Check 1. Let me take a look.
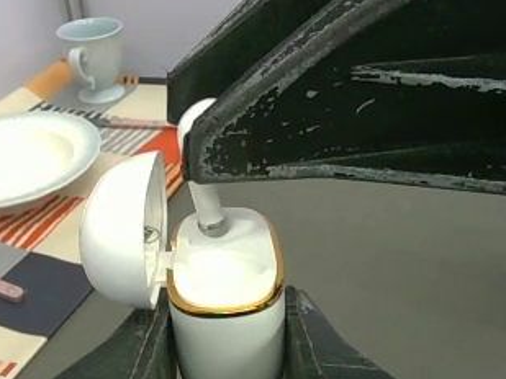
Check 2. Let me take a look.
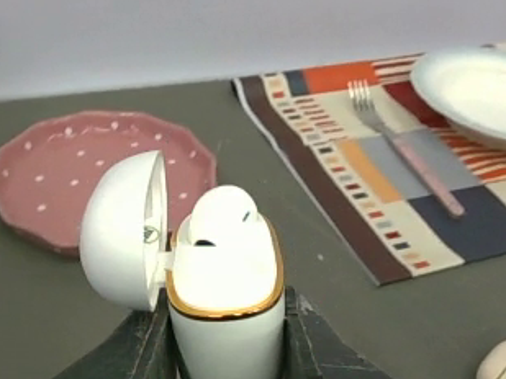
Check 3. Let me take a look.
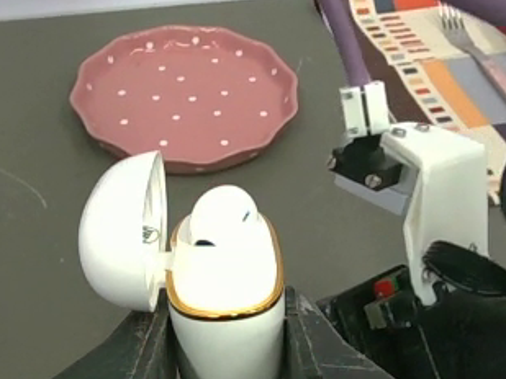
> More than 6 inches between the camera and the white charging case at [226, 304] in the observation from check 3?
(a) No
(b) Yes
a
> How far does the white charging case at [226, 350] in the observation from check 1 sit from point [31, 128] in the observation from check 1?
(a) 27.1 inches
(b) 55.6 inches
a
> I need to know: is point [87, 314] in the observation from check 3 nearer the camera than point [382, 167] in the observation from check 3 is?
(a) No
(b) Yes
a
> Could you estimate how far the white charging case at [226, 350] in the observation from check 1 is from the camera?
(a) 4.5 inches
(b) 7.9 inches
a
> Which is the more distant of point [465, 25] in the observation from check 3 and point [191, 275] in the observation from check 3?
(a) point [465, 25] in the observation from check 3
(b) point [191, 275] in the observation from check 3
a
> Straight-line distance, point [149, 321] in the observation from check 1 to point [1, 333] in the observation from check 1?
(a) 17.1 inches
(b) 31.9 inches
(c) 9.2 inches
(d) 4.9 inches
a
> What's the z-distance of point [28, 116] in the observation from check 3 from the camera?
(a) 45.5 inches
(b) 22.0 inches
b
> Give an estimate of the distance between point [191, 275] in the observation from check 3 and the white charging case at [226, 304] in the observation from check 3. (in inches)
0.4 inches.
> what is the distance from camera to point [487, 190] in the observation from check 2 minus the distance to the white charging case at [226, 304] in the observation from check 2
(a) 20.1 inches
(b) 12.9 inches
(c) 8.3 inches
a
